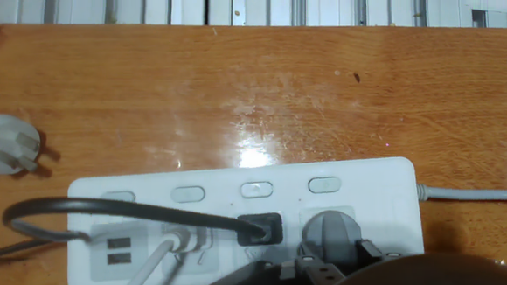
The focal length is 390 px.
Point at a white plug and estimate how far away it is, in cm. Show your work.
Position in the image: (11, 135)
Endpoints: (12, 116), (12, 173)
Size in the image = 173 - 116 = 57 px
Physical size ~ 3.7 cm
Distance = focal length * physical size / size in the image = 390 * 3.7 / 57 = 25.3 cm
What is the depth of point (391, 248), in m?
0.239
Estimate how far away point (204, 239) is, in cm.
23.8
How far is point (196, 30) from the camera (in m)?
0.290
